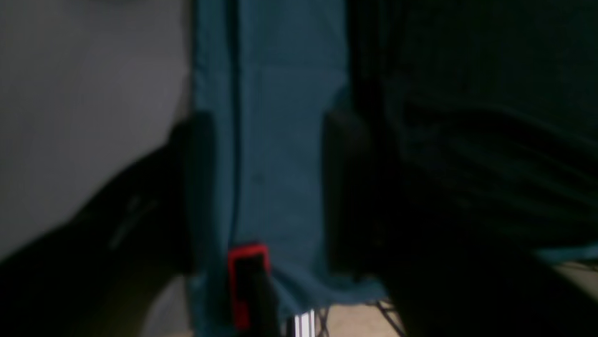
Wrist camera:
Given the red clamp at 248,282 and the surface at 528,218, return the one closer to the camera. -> the red clamp at 248,282
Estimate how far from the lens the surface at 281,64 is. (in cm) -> 28.0 centimeters
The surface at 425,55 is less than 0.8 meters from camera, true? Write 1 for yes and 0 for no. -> 1
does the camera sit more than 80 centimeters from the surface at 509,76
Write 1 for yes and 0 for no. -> 0
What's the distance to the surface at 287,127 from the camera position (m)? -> 0.281 meters
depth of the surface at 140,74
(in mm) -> 239 millimeters
